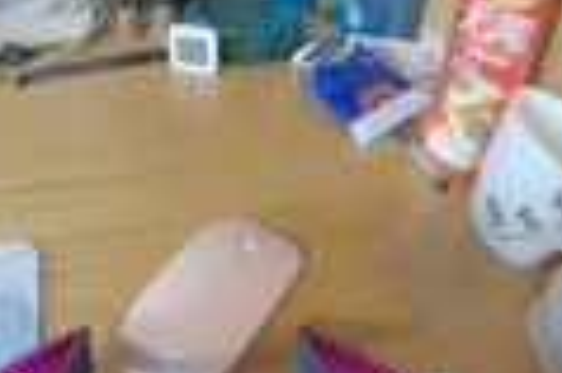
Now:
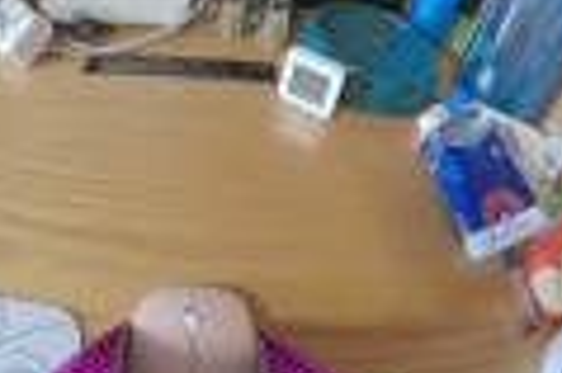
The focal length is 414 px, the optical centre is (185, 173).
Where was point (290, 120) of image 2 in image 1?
[184, 81]
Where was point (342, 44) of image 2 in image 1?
[217, 17]
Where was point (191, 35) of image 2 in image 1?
[98, 43]
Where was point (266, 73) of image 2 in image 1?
[161, 55]
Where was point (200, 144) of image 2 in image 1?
[114, 111]
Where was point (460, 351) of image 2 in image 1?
[373, 210]
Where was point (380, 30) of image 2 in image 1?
[248, 0]
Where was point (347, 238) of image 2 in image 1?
[243, 147]
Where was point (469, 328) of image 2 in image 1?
[377, 192]
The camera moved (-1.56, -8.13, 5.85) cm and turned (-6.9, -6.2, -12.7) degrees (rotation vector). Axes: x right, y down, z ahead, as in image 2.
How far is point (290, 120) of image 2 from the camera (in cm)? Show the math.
Same point in image 1: (184, 81)
Lens distortion: small
With the camera's turn undone = (184, 81) rotated by (6.9, 6.2, 12.7) degrees = (256, 34)
Shift in y = 34 - 120 = -86 px
Pixels from centre = 34 - 173 = -139 px
Depth = (focal length · move down - pixels from centre · move ahead) / shift = (414 · (-8.13) - (-139) · 5.85) / (-86) = (-3365.82 - (-813.15)) / (-86) = -2552.67 / (-86) = 29.7 cm
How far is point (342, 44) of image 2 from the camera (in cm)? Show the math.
Same point in image 1: (217, 17)
Lens distortion: too large to triangulate
Estimated depth ≈ 31.7 cm
